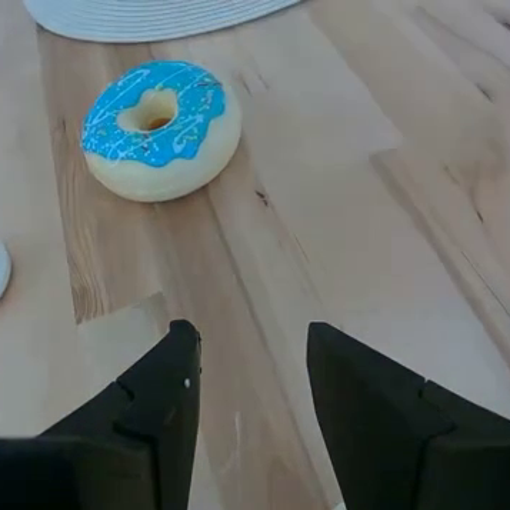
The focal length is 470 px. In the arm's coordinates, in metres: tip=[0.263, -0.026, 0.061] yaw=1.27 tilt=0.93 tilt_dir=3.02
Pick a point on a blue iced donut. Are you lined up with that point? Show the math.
Blue iced donut: at (166, 137)
Where the gripper would land, going straight down: (285, 415)
Gap right in the image ~ -0.043 m
Gap up in the image ~ 0.121 m
Image right, in the arm's axes = (cos(yaw), sin(yaw)) = (cos(1.27), sin(1.27)) = (0.296, 0.955)
Image up, in the arm's axes = (-sin(yaw), cos(yaw)) = (-0.955, 0.296)
Move = gap right * image right + gap up * image up = -0.043 * (0.296, 0.955) + 0.121 * (-0.955, 0.296) = (-0.128, -0.005) m
Goal = tip + move = (0.263, -0.026) + (-0.128, -0.005) = (0.135, -0.031) m
Distance to move = sqrt((-0.128)**2 + (-0.005)**2) = 0.128 m
Lined up (within 0.02 m)? 0.128 >= 0.02, so no
